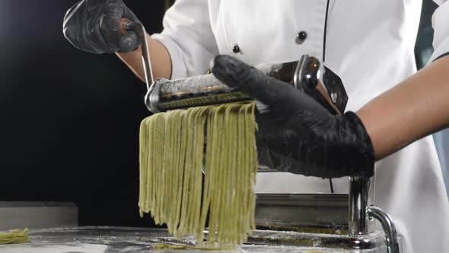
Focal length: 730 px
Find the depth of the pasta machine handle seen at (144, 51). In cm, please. 90.7 cm
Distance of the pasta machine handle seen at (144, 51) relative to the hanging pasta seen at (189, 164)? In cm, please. 22.4 cm
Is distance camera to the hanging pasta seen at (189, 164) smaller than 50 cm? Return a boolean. False
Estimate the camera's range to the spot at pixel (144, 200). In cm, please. 76.9 cm
